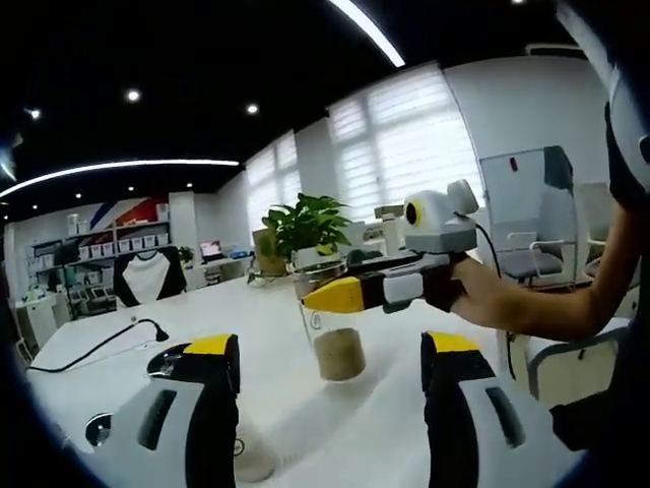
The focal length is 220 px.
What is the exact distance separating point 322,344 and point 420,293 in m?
0.100

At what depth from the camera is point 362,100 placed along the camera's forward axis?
7.568 feet

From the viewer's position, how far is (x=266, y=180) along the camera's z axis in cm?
368.2

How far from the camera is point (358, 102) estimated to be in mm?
2342

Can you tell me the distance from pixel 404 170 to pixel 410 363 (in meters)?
2.285

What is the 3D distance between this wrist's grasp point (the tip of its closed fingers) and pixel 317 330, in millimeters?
69

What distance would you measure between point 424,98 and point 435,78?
31.6 cm

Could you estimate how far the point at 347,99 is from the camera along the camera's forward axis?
2411mm

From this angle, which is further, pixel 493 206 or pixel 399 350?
pixel 493 206

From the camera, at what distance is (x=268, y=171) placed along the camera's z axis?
361.1cm

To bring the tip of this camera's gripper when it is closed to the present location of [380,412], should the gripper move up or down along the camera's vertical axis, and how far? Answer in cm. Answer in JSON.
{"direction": "down", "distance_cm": 12.0}

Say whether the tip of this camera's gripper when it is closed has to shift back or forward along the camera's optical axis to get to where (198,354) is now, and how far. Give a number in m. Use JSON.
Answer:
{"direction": "back", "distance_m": 0.050}

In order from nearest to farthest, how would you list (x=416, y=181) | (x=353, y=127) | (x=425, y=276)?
(x=425, y=276) → (x=416, y=181) → (x=353, y=127)

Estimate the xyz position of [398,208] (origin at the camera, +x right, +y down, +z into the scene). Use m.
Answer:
(0.542, -0.269, 1.662)

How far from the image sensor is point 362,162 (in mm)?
2476

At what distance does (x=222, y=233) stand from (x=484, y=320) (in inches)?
223.37

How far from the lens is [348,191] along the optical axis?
2.650m

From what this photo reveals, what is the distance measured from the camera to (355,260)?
0.866 m

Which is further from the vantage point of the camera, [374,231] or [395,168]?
[395,168]

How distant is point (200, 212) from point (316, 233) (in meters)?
5.034

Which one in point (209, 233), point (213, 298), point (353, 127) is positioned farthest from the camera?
point (209, 233)

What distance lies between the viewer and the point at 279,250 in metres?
0.867

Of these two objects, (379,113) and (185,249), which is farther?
(185,249)

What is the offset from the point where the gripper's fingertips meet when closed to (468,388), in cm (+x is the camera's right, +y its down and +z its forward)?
(5.2, 0.3, -7.3)

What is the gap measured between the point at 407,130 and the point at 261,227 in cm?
304.6

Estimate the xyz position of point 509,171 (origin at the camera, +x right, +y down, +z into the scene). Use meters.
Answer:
(1.544, -0.615, 1.302)

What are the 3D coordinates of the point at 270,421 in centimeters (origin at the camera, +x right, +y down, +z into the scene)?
(-6.4, 18.9, 15.9)
